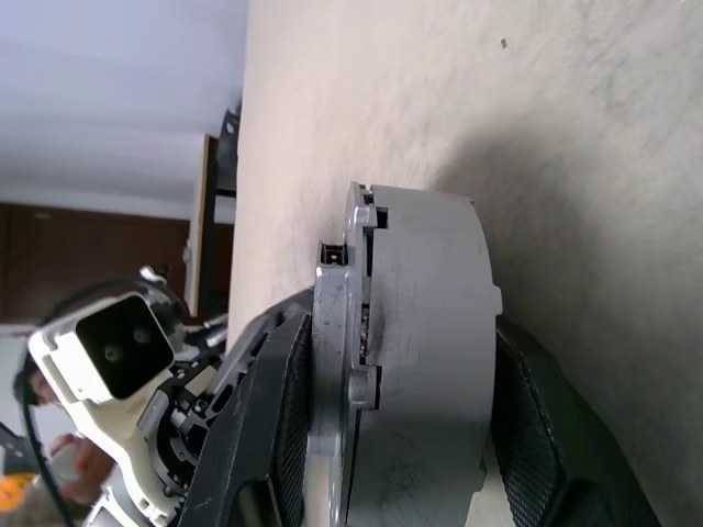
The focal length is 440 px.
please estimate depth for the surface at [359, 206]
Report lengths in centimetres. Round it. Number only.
9

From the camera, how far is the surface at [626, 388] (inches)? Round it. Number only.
3

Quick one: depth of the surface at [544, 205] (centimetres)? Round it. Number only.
10

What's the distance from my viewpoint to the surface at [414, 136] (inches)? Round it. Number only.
6

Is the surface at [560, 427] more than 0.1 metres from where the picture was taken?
no

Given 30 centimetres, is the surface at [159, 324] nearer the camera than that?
yes

